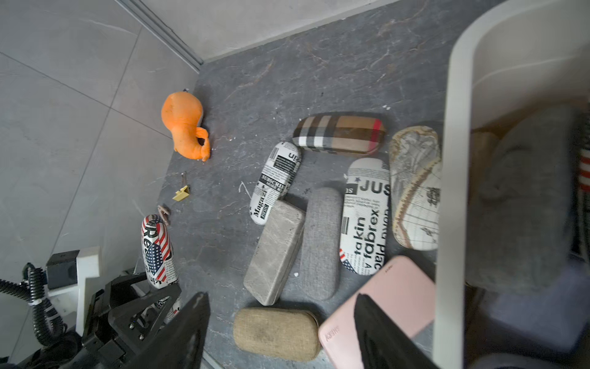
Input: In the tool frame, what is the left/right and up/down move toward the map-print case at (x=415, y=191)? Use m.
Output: right by 0.169 m / down by 0.038 m
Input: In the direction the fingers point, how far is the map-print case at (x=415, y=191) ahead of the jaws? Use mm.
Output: 174 mm
